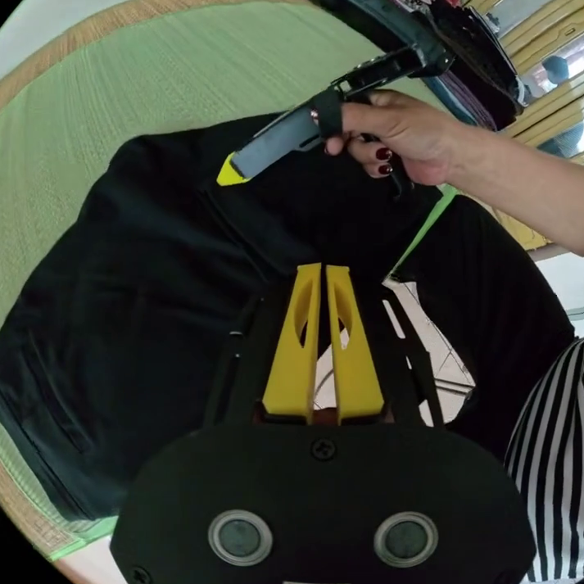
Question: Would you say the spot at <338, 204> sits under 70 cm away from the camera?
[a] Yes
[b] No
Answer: [a]

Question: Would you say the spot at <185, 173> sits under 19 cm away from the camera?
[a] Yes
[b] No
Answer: [b]

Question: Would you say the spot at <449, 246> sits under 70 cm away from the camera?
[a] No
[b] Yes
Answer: [b]

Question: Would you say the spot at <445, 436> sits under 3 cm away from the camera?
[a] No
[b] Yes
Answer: [a]

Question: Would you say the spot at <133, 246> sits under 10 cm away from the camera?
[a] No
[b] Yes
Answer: [a]

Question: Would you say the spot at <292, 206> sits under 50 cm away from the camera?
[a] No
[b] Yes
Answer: [b]

